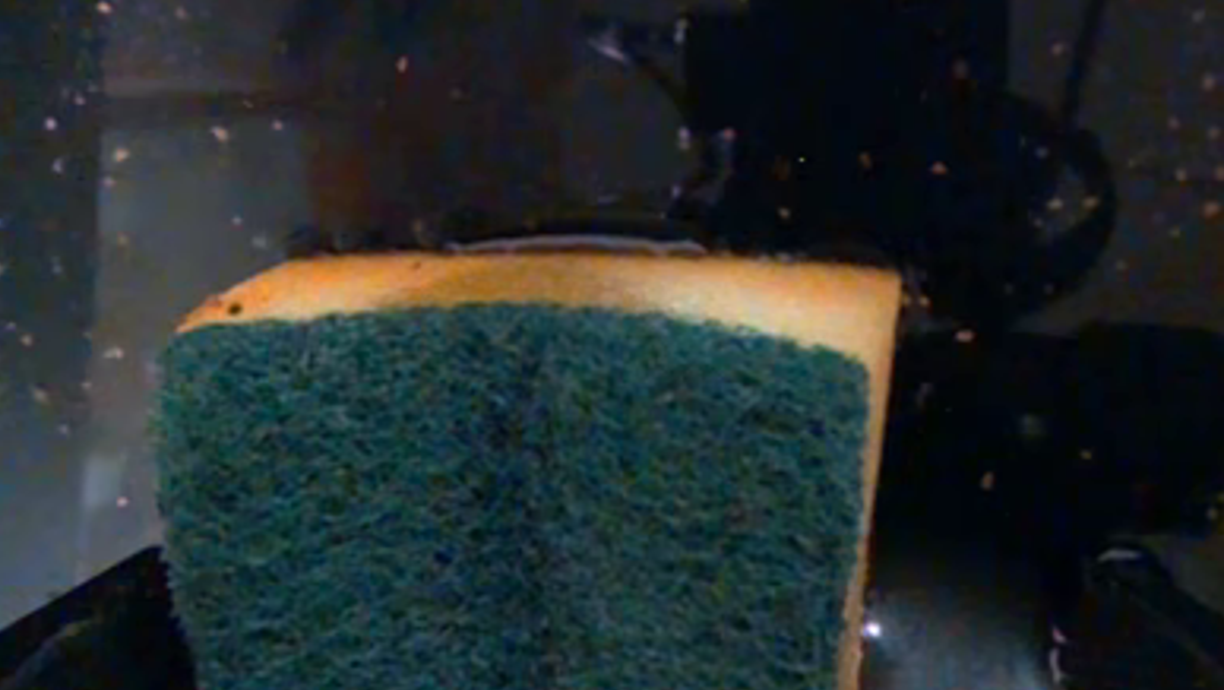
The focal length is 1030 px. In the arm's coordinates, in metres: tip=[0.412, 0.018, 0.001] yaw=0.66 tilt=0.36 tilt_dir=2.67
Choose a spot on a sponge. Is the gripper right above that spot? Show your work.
Sponge: pixel (513, 545)
Spot straight below the gripper: (618, 609)
Offset right in the picture ≈ -0.005 m
Offset up in the picture ≈ 0.014 m
Picture right, in the arm's axes = (cos(yaw), sin(yaw)) = (cos(0.66), sin(0.66)) = (0.790, 0.613)
Picture up, in the arm's axes = (-sin(yaw), cos(yaw)) = (-0.613, 0.790)
Move = offset right × picture right + offset up × picture up = -0.005 × (0.790, 0.613) + 0.014 × (-0.613, 0.790) = (-0.013, 0.008) m
New position = tip + move = (0.412, 0.018) + (-0.013, 0.008) = (0.399, 0.026) m
Length of the move = √((-0.013)² + 0.008²) = 0.015 m
Lined up (within 0.02 m)? 0.015 < 0.02, so yes
